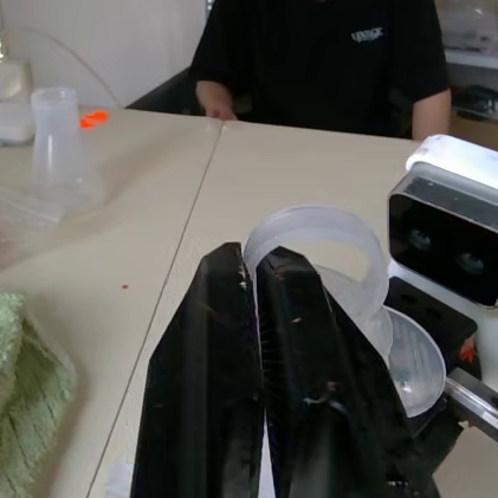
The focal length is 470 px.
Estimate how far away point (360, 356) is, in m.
0.067
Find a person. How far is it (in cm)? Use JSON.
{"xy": [334, 28], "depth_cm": 97.2}
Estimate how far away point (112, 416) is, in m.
0.320
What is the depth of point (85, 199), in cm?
54.0
